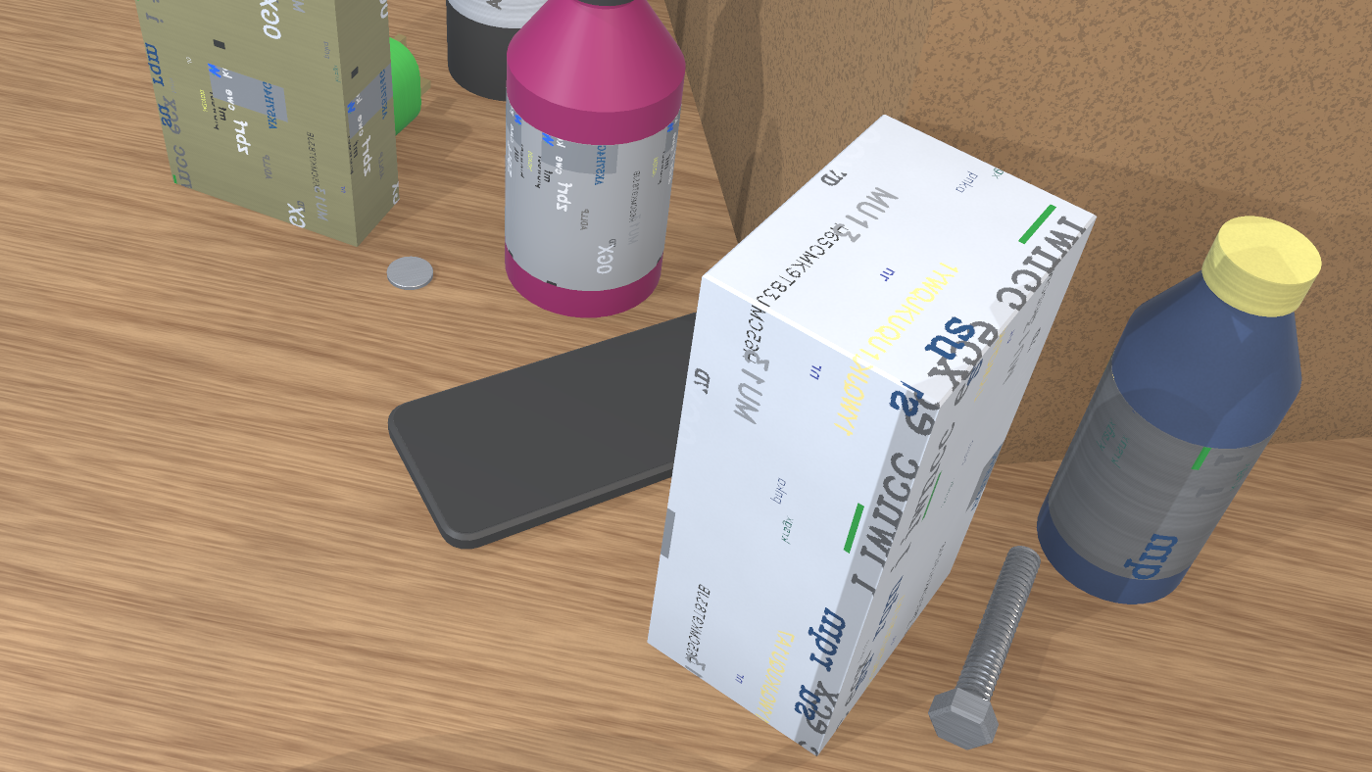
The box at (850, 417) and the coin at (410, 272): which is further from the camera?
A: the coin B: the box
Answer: A
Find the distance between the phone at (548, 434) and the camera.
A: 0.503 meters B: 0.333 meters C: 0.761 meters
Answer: A
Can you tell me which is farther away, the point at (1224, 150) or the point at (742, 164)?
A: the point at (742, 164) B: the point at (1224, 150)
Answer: A
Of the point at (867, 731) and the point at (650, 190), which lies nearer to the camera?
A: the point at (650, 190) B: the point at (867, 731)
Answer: B
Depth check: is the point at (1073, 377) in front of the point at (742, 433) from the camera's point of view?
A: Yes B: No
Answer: B
